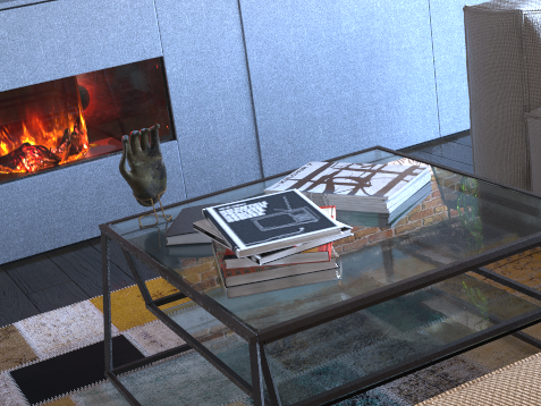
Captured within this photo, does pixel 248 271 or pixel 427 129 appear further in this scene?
pixel 427 129

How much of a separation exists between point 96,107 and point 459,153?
4.57 feet

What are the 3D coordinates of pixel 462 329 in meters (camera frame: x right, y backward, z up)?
(0.38, -2.03, -0.25)

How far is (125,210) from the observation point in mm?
3443

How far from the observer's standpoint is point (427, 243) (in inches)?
75.4

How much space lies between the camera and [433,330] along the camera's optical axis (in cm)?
204

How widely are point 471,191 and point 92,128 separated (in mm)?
1575

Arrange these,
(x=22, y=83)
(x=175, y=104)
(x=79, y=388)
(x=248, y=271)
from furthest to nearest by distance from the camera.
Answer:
1. (x=175, y=104)
2. (x=22, y=83)
3. (x=79, y=388)
4. (x=248, y=271)

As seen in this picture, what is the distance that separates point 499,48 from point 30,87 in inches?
57.8

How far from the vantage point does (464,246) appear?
1876mm

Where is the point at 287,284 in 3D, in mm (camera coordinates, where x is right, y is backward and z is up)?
(30, -1796, -144)

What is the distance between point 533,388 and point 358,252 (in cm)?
57

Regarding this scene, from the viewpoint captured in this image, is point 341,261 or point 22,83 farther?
point 22,83

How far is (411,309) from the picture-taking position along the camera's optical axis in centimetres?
214

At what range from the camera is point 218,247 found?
6.27 feet

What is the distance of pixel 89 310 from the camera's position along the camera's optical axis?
284 cm

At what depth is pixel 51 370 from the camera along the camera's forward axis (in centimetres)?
251

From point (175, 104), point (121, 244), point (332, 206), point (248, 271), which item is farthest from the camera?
point (175, 104)

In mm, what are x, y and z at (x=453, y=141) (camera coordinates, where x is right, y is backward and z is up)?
(720, -3994, 245)

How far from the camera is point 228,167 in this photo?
360cm

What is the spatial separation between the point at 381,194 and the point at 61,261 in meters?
1.49

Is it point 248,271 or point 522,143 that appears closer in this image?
point 248,271

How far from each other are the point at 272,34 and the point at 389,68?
527 mm
